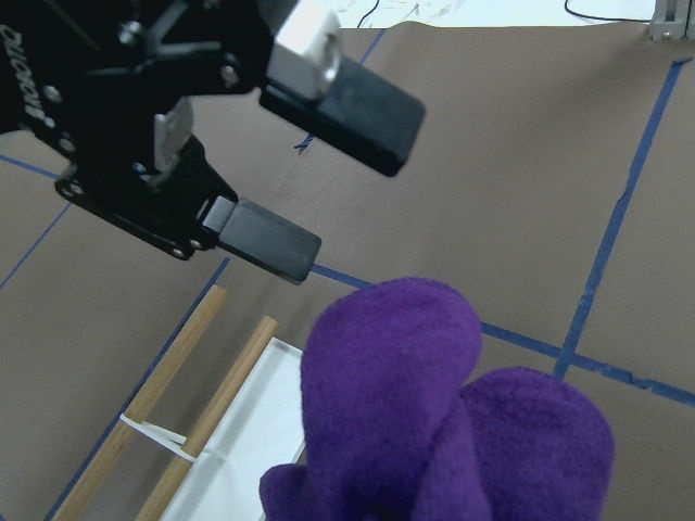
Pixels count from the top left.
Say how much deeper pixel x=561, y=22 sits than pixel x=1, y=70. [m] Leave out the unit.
0.598
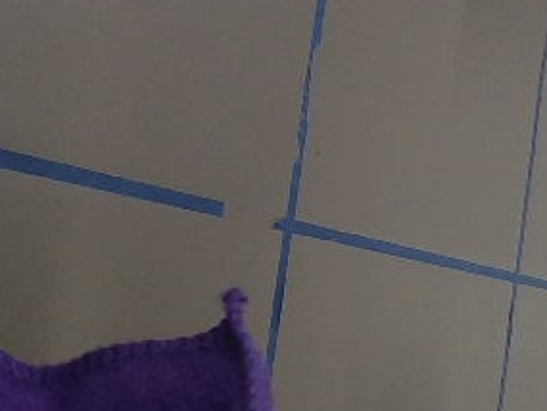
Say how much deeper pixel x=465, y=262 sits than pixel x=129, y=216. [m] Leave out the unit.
0.349
